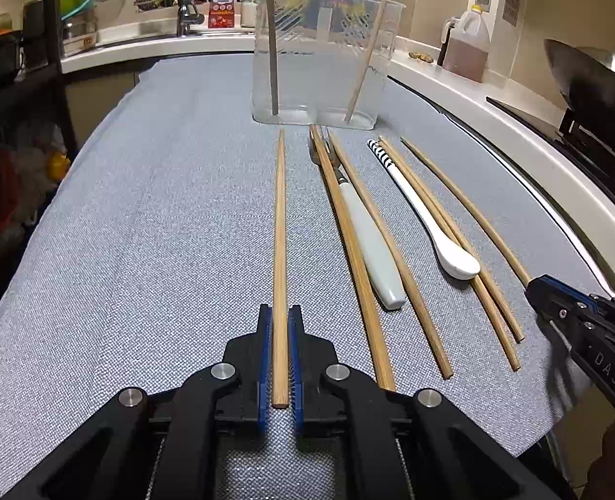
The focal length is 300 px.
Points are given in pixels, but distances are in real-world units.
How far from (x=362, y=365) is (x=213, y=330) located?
67mm

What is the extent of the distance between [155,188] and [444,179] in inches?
9.74

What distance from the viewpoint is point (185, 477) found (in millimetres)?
41

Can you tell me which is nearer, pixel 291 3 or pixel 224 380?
pixel 224 380

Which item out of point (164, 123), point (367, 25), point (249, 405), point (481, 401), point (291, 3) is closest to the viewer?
point (249, 405)

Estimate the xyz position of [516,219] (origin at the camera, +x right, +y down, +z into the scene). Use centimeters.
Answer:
(20.1, -2.6, 23.2)

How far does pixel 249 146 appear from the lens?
0.249m

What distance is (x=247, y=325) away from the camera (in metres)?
0.128

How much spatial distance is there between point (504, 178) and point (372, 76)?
0.195 meters

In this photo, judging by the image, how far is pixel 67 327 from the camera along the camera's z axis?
104mm

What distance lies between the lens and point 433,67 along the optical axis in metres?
0.653

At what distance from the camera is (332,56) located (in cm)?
26.0

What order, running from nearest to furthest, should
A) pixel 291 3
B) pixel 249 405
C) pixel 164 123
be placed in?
pixel 249 405, pixel 291 3, pixel 164 123

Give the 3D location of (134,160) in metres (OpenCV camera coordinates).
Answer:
(-0.146, -0.075, 0.214)

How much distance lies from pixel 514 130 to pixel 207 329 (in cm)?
40.3

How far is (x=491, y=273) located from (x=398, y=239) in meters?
0.073

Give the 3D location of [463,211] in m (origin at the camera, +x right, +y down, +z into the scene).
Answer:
(0.132, -0.031, 0.224)

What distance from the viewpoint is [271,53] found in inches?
9.71

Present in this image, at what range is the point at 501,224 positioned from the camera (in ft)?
0.723

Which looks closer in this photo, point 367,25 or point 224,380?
point 224,380

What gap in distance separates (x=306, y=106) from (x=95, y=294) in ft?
0.883

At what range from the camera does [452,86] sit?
1.387ft

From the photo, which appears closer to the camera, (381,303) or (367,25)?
(381,303)
